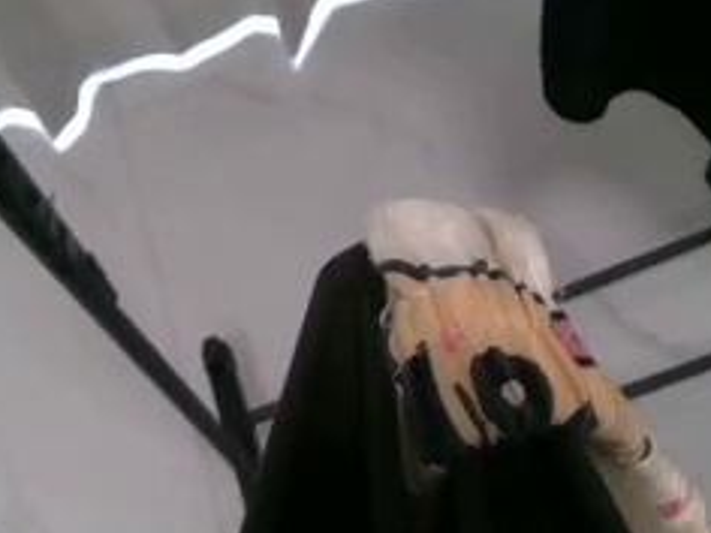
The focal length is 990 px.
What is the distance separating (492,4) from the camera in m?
1.610

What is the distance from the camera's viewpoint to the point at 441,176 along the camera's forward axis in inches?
57.23

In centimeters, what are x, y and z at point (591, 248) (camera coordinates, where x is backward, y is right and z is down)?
(-135.4, 32.2, -2.3)

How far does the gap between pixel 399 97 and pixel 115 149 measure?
0.464 meters

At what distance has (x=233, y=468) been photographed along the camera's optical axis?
4.020ft

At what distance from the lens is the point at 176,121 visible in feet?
5.241

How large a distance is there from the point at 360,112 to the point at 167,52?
355 mm

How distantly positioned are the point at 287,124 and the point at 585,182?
0.468 metres

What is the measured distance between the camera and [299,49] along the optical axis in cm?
162.4

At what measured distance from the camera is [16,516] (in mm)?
1278

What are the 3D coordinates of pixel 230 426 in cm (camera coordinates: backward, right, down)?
(-125.8, -16.0, 20.7)

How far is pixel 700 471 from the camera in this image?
117.0 centimetres

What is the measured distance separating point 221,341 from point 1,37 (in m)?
0.574

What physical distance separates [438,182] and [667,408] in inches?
17.96

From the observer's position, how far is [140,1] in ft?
5.039

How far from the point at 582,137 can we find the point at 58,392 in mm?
838

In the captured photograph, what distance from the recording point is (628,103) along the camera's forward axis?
1459 millimetres

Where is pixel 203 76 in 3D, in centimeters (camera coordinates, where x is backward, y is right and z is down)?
(-163.5, -25.2, -31.4)
